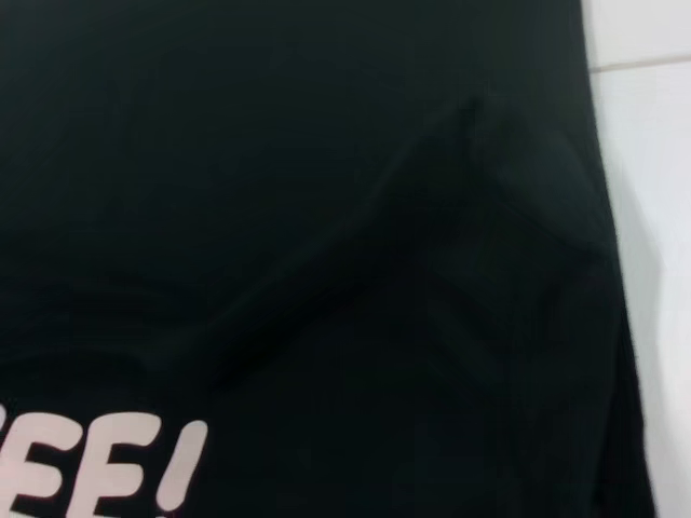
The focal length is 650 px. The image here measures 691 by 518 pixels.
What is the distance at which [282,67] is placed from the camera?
0.346 meters

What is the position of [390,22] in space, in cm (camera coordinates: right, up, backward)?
(1.9, 12.3, -33.9)

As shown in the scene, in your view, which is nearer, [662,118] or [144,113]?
[662,118]

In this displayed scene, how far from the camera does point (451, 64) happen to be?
0.318 metres

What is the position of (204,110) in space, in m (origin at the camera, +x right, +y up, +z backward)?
(-0.078, 0.079, -0.346)

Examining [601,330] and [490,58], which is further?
[490,58]

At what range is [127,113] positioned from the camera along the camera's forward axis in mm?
358

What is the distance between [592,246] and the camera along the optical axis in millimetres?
254

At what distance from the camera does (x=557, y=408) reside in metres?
0.229

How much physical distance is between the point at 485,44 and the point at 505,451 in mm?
193

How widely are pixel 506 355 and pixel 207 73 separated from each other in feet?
0.734

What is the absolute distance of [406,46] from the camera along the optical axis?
330mm

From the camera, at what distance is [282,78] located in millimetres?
343

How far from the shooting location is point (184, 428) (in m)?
0.257

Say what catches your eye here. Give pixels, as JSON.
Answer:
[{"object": "lettering", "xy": [120, 465]}]

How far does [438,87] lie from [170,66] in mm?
154

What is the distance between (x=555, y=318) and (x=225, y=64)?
22.4 cm
